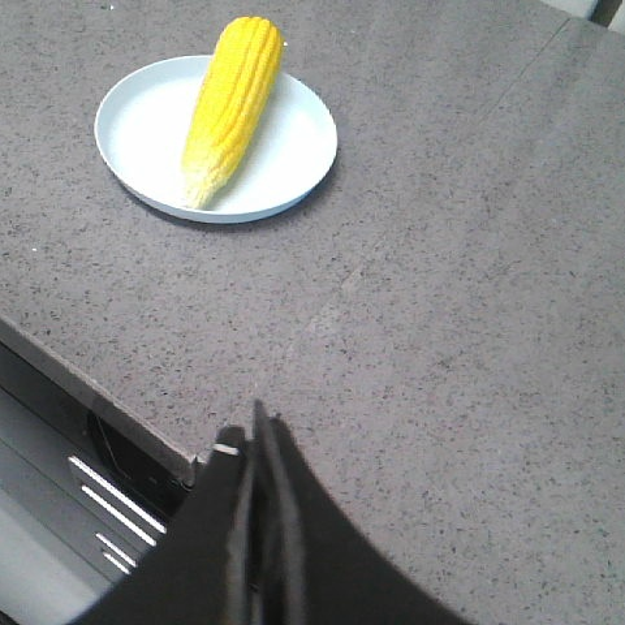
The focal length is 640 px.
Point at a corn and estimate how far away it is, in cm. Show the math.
Location: (241, 74)
Edge pixels: (197, 102), (256, 124)
Size in pixels = √((256 − 197)² + (124 − 102)²) = 63 px
True size ≈ 4.6 cm
Distance = focal length × true size ÷ size in pixels = 640 × 4.6 ÷ 63 = 46.7 cm
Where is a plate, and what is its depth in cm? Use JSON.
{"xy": [142, 117], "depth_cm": 51.1}
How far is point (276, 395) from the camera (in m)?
0.381
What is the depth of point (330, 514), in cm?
8.3
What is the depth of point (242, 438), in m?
0.113
